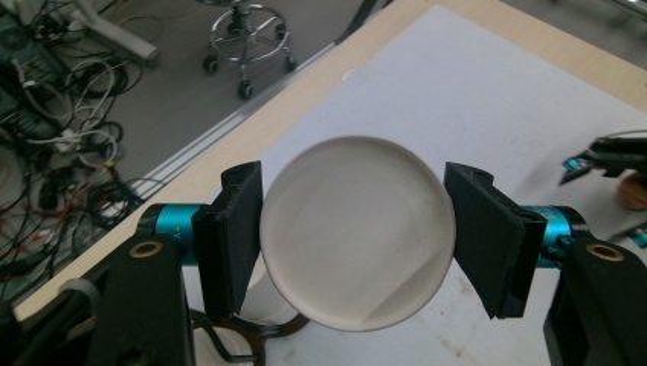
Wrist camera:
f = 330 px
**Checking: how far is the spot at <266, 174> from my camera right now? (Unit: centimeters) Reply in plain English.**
The camera sees the spot at <266, 174> at a depth of 47.8 cm.

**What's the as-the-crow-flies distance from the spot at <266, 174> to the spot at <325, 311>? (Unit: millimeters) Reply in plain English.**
The actual distance between the spot at <266, 174> and the spot at <325, 311> is close to 398 mm.

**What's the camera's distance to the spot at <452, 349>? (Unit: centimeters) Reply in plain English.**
From the lens, the spot at <452, 349> is about 37.5 cm away.

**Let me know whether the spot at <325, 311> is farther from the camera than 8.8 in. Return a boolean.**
False

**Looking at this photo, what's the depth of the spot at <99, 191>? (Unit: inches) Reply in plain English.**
In this image, the depth of the spot at <99, 191> is roughly 44.8 in.

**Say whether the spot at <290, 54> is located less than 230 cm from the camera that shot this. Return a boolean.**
True

